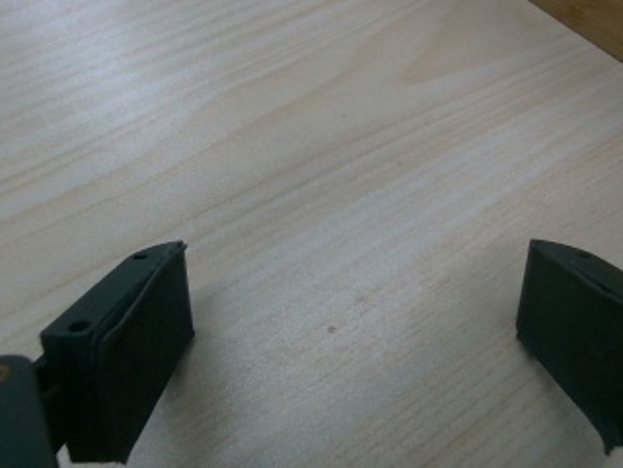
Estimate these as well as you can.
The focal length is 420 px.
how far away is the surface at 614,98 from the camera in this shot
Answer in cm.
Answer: 14.0 centimeters or so.
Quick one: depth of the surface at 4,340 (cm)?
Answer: The camera is 10.3 centimeters from the surface at 4,340.
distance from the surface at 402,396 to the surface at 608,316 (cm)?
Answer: About 4.6 centimeters apart.
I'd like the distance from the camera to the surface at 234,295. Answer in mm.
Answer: Close to 108 millimeters.
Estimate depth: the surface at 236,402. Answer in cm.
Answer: The camera is 9.5 centimeters from the surface at 236,402.
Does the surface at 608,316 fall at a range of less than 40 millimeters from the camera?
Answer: no
